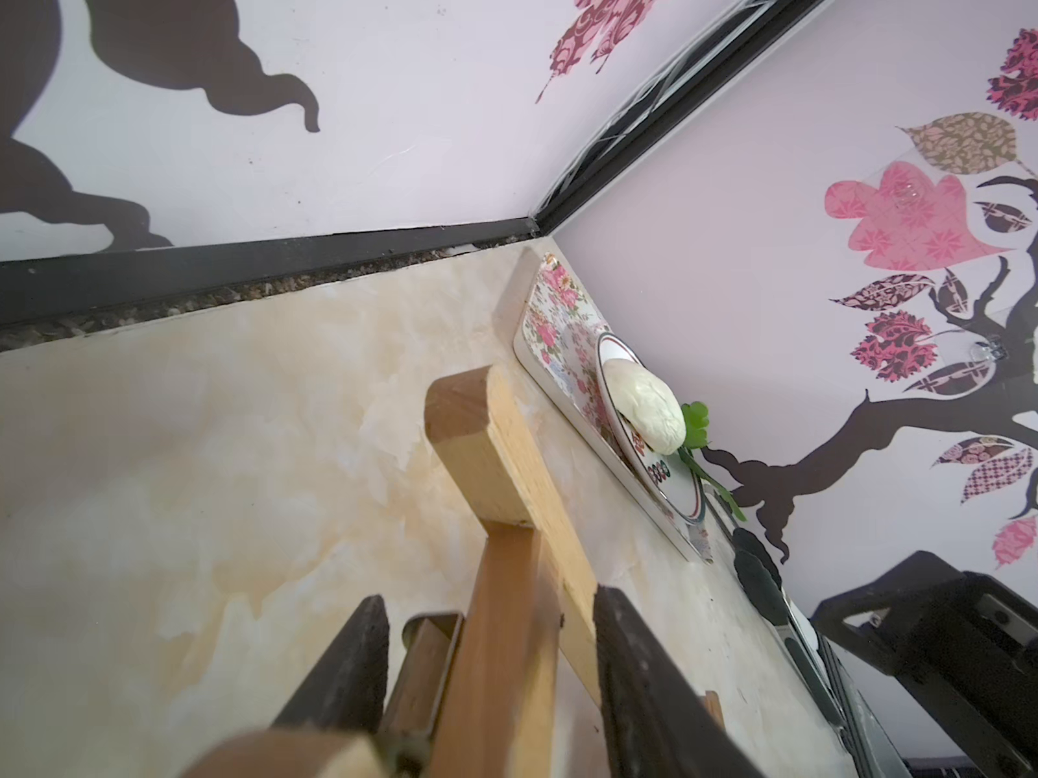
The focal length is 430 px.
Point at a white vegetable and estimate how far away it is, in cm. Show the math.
Position in the image: (644, 398)
Edge pixels: (609, 359), (682, 443)
Apparent size = sqrt((682 - 609)**2 + (443 - 359)**2) = 111 px
Real size ~ 11.8 cm
Distance = focal length * real size / apparent size = 430 * 11.8 / 111 = 45.7 cm
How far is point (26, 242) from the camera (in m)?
0.15
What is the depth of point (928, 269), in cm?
54.1
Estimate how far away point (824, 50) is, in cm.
52.2
